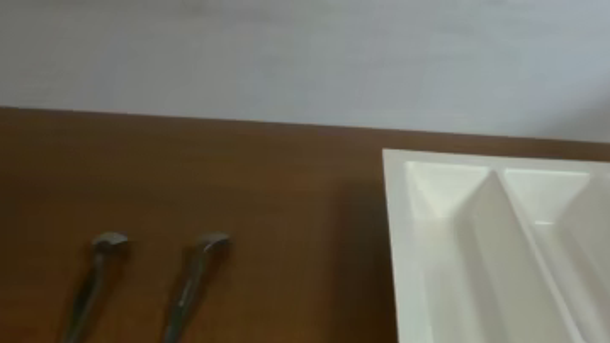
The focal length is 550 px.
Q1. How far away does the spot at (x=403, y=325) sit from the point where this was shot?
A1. roughly 28 centimeters

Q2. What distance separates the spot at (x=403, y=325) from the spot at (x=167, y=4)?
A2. roughly 44 centimeters

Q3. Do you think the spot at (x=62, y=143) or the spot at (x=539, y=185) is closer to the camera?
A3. the spot at (x=539, y=185)

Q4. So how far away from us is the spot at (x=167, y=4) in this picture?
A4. roughly 59 centimeters

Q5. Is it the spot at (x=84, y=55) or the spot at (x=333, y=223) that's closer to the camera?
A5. the spot at (x=333, y=223)

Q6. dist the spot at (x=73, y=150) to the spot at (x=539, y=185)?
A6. roughly 44 centimeters

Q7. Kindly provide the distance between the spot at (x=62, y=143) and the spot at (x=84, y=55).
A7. roughly 10 centimeters

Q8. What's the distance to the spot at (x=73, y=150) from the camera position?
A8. roughly 56 centimeters

